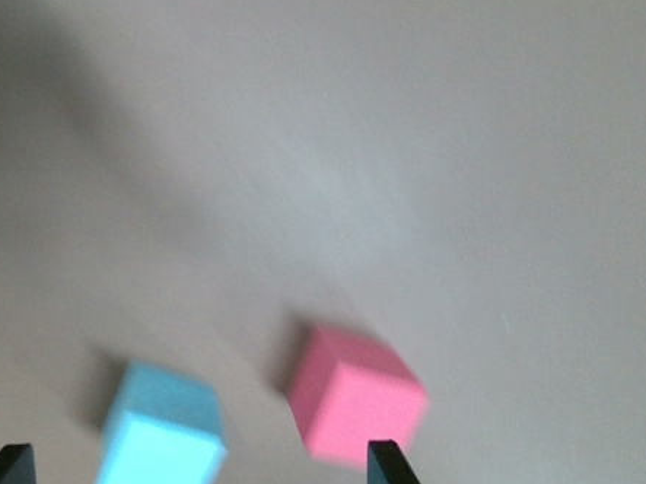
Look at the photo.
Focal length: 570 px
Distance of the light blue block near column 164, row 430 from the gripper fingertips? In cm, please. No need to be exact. approx 17 centimetres
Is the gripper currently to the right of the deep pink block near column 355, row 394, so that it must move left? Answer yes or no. No.
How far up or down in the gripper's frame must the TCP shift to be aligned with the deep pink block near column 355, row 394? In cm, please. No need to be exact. Shift 5 centimetres down.
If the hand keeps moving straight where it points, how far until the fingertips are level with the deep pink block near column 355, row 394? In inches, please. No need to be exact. The deep pink block near column 355, row 394 is 7 inches ahead.
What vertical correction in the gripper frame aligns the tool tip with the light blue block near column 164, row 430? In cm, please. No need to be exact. It's 7 centimetres down in the gripper's frame.
